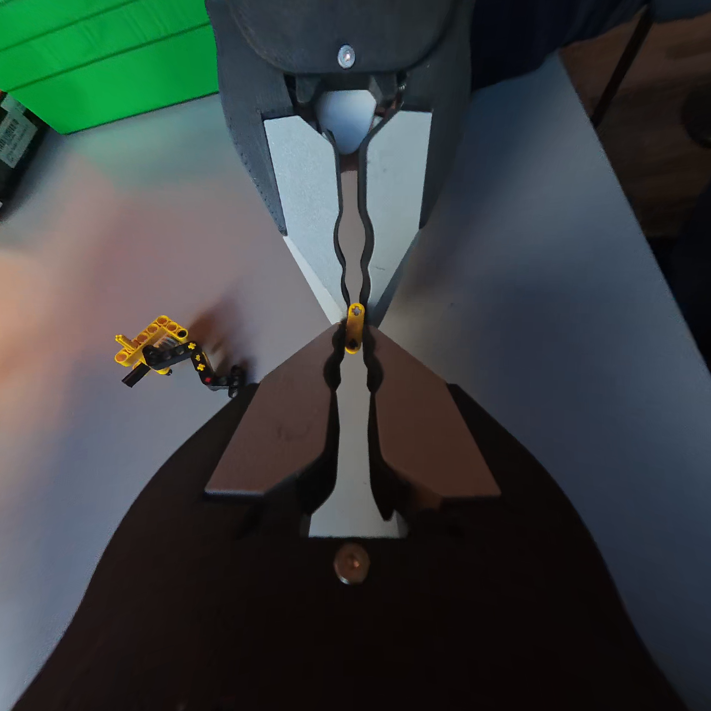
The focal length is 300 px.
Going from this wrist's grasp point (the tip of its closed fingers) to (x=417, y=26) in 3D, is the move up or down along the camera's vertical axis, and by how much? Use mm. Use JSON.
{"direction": "up", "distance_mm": 93}

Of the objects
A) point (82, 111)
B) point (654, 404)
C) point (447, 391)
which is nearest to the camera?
point (447, 391)

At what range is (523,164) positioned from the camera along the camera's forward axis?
212 mm

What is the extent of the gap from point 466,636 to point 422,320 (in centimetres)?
16.4

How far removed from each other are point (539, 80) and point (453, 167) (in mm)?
101

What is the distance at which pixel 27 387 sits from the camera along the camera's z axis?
0.246 metres

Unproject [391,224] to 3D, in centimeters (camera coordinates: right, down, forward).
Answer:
(1.6, -5.7, 13.0)

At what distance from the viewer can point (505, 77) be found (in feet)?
0.771

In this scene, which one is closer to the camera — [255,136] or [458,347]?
[255,136]

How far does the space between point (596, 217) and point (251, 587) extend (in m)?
0.251

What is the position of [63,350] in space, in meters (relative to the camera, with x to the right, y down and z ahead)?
(-0.245, -0.005, 0.251)

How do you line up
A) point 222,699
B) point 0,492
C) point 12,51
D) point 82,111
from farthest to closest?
1. point 82,111
2. point 12,51
3. point 0,492
4. point 222,699

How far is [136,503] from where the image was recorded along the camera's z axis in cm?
6.2

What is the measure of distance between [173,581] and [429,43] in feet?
0.524

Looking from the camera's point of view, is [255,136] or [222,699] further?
[255,136]

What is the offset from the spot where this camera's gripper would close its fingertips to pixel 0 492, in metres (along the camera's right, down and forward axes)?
(-0.260, 0.115, 0.067)

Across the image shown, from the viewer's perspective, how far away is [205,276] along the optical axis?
0.243 m

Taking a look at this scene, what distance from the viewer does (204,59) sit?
28.9cm

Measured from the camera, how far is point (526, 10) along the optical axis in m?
0.198

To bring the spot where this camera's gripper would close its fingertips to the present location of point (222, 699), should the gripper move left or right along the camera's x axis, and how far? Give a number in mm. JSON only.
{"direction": "left", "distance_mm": 16}

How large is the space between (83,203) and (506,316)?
0.417 m

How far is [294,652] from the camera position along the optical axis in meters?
0.041

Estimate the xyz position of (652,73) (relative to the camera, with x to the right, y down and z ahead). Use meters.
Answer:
(1.096, -1.043, 1.102)

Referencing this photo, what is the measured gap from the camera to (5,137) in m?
0.336

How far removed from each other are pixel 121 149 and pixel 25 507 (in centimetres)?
35.4

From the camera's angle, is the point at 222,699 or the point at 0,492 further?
the point at 0,492

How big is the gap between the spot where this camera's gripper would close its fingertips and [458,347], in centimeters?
7.0
